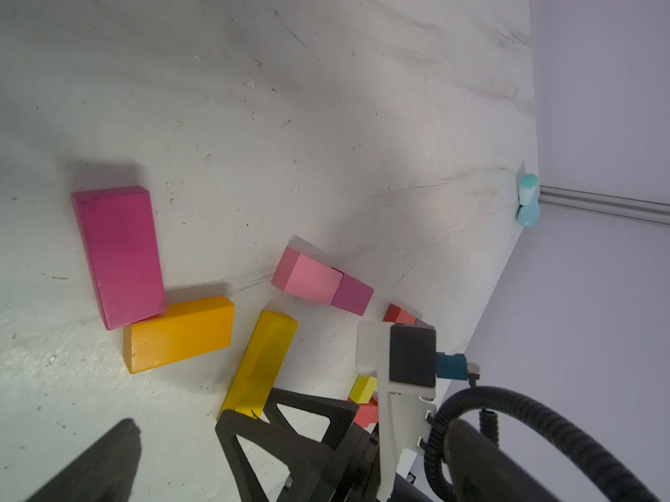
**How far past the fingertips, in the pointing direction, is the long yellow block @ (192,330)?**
I'd say 8.1 centimetres.

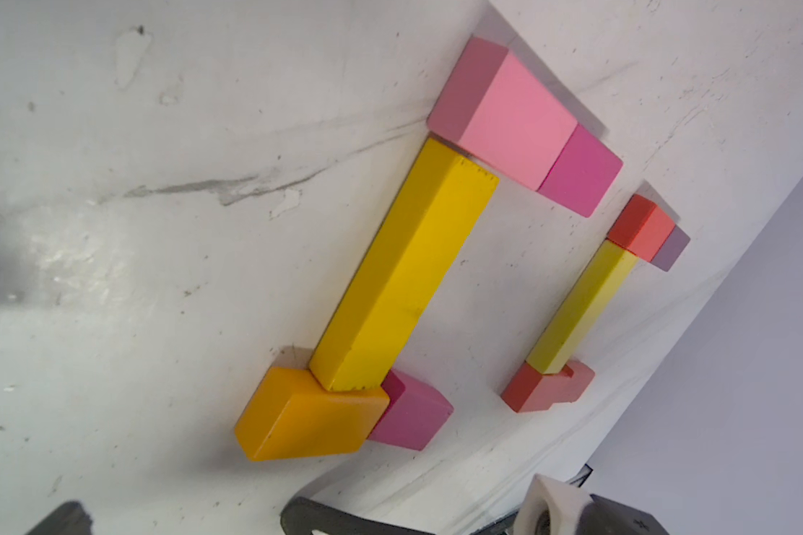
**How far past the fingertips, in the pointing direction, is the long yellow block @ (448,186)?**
I'd say 8.6 centimetres.

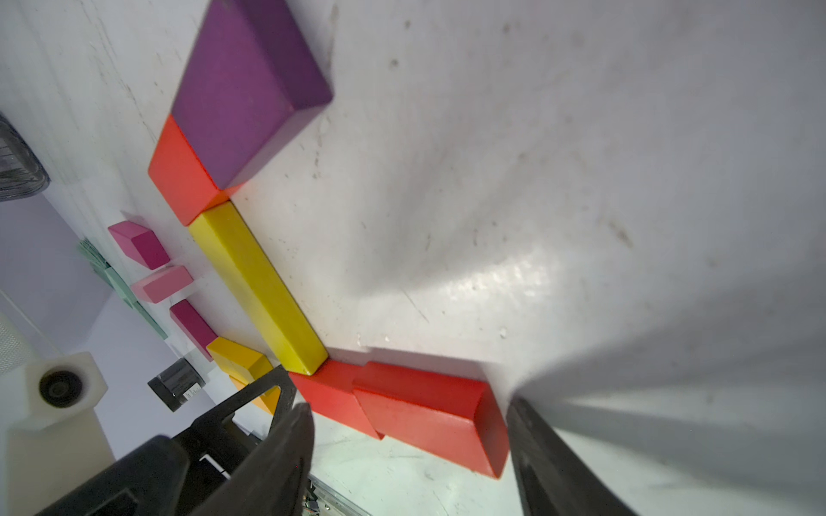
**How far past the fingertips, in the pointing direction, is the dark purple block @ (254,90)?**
I'd say 1.7 centimetres.

